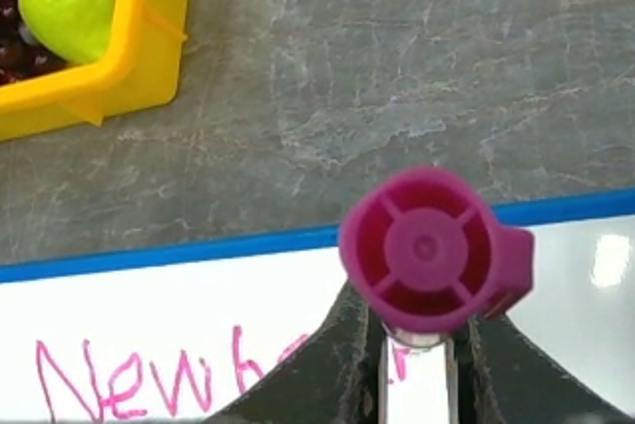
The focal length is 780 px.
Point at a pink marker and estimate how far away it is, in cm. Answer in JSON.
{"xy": [430, 257], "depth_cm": 8.4}
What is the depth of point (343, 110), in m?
0.417
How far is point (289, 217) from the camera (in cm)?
40.8
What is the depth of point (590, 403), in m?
0.085
